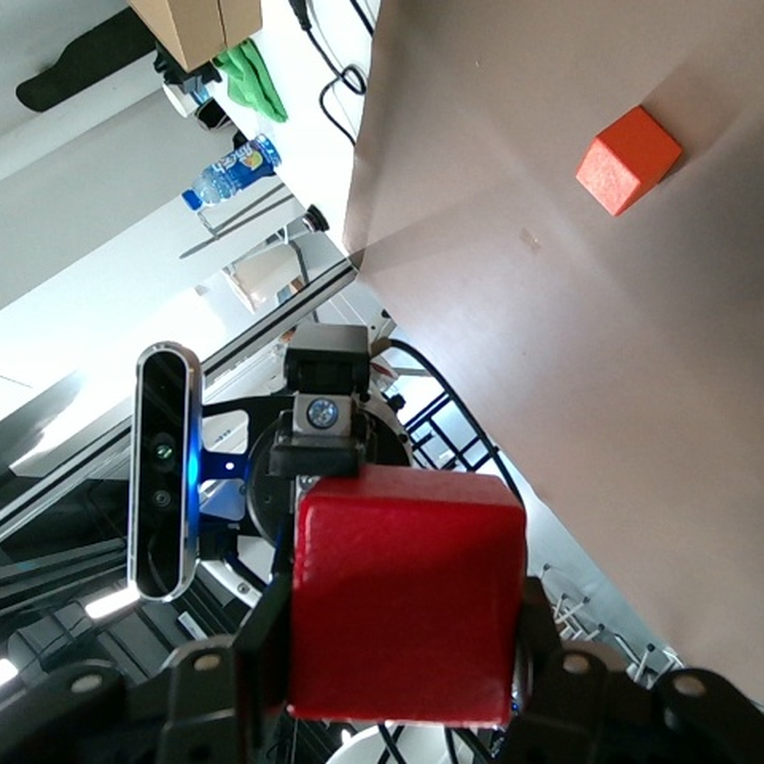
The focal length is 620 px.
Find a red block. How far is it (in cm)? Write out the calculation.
Pixel: (411, 556)
Edges: (294, 590), (519, 600)
Size in the image = √((519 - 294)² + (600 - 590)²) = 225 px
Actual size ≈ 5.0 cm
Depth = focal length · actual size / size in the image = 620 · 5.0 / 225 = 13.8 cm
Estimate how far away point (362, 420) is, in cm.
20.0
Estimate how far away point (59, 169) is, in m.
2.228
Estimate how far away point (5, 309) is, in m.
2.224
